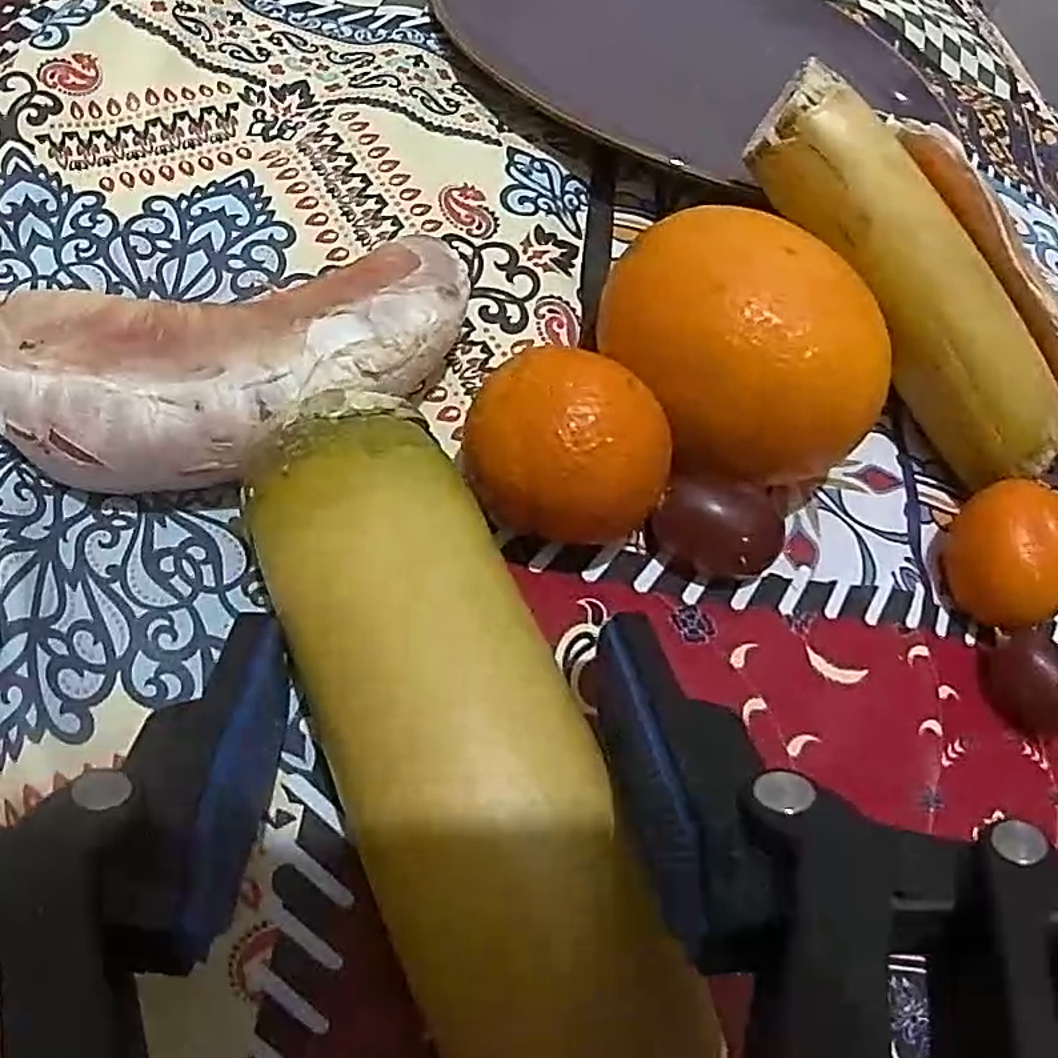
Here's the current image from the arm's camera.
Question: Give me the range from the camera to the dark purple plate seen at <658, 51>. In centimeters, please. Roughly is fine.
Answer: 26 cm

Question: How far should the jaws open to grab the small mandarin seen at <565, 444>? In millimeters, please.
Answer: 36 mm

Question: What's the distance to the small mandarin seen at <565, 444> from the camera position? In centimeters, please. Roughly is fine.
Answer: 13 cm

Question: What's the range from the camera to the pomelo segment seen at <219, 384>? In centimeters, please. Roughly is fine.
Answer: 13 cm

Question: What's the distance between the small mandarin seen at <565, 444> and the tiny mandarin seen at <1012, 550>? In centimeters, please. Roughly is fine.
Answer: 10 cm

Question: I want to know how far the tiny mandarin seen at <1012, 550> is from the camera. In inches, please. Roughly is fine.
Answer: 5 in

